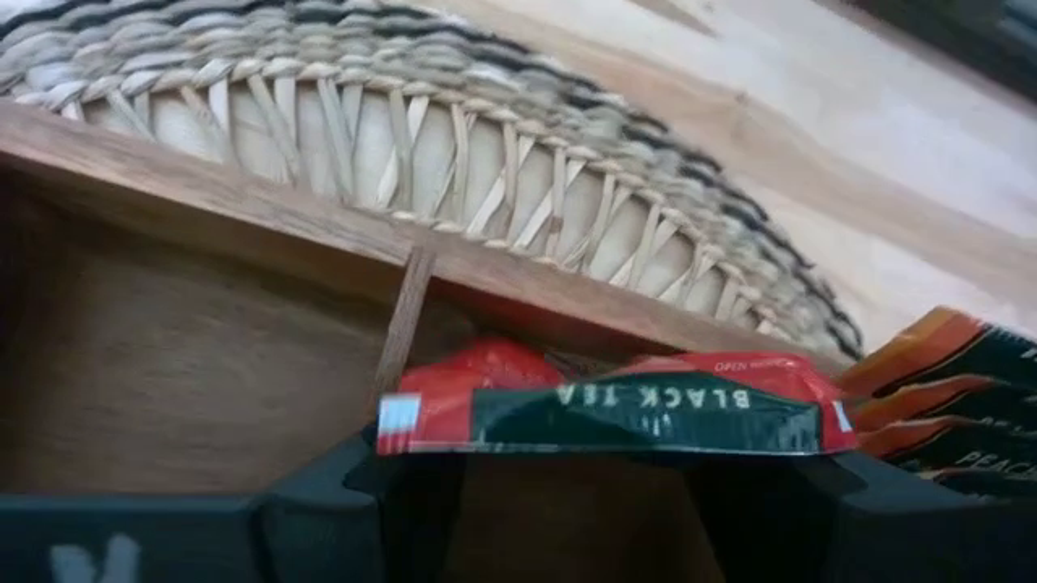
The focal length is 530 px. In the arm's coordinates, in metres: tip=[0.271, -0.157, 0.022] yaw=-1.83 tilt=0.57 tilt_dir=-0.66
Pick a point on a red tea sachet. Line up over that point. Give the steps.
Red tea sachet: at (608, 426)
Spot straight below the gripper: (526, 383)
Error right in the picture: about -0.011 m, after correcting for the viewing angle (in raw pixels, the point is right of the landing spot)
Error up in the picture: about -0.005 m
Picture right, in the arm's axes = (cos(yaw), sin(yaw)) = (cos(-1.83), sin(-1.83)) = (-0.256, -0.967)
Picture up, in the arm's axes = (-sin(yaw), cos(yaw)) = (0.967, -0.256)
Move = error right * picture right + error up * picture up = -0.011 * (-0.256, -0.967) + (-0.005) * (0.967, -0.256) = (-0.002, 0.012) m
Goal = tip + move = (0.271, -0.157) + (-0.002, 0.012) = (0.269, -0.145) m
Length of the move = sqrt((-0.002)^2 + 0.012^2) = 0.012 m
Lined up before the move (within 0.02 m)? 0.012 < 0.02, so yes
